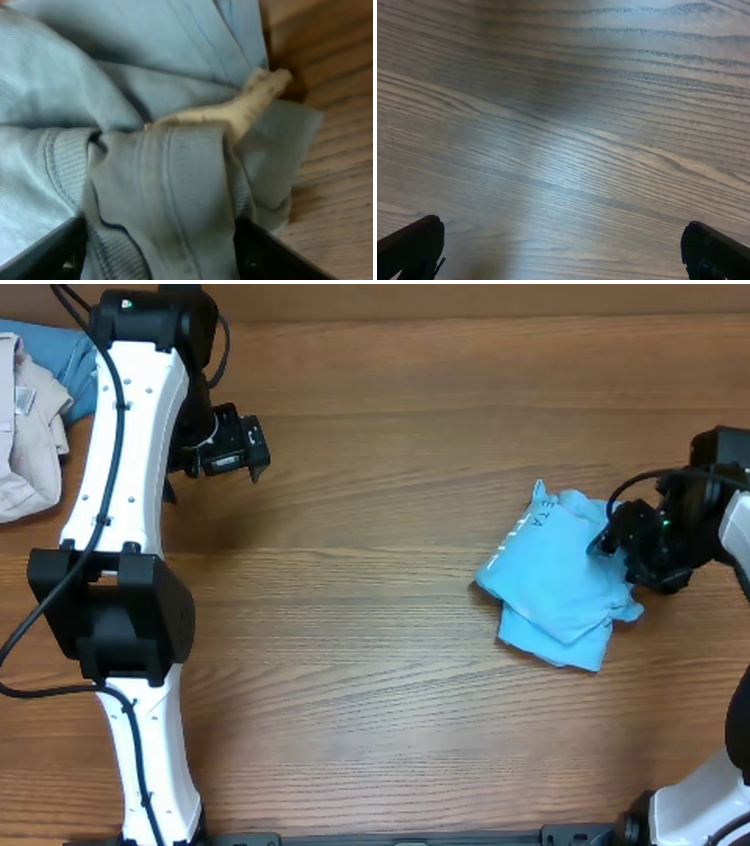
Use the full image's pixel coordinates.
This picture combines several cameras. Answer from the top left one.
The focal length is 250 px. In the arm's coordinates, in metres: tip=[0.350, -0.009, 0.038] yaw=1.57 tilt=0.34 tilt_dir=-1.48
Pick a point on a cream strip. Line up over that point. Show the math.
Cream strip: pixel (254, 98)
Where the gripper would land: (158, 231)
Gap right in the image ~ 0.026 m
Gap up in the image ~ 0.046 m
Image right, in the arm's axes = (cos(yaw), sin(yaw)) = (cos(1.57), sin(1.57)) = (0.001, 1.000)
Image up, in the arm's axes = (-sin(yaw), cos(yaw)) = (-1.000, 0.001)
Move = gap right * image right + gap up * image up = 0.026 * (0.001, 1.000) + 0.046 * (-1.000, 0.001) = (-0.046, 0.026) m
Target = tip + move = (0.350, -0.009) + (-0.046, 0.026) = (0.304, 0.017) m
Length of the move = sqrt((-0.046)**2 + 0.026**2) = 0.053 m
Already lined up (within 0.02 m)? 0.053 >= 0.02, so no
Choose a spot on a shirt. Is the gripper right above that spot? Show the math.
Shirt: pixel (145, 117)
Where the gripper would land: (158, 231)
Gap right in the image ~ -0.016 m
Gap up in the image ~ 0.034 m
Image right, in the arm's axes = (cos(yaw), sin(yaw)) = (cos(1.57), sin(1.57)) = (0.001, 1.000)
Image up, in the arm's axes = (-sin(yaw), cos(yaw)) = (-1.000, 0.001)
Move = gap right * image right + gap up * image up = -0.016 * (0.001, 1.000) + 0.034 * (-1.000, 0.001) = (-0.034, -0.016) m
Target = tip + move = (0.350, -0.009) + (-0.034, -0.016) = (0.316, -0.025) m
Length of the move = sqrt((-0.034)**2 + (-0.016)**2) = 0.038 m
Lined up (within 0.02 m)? 0.038 >= 0.02, so no
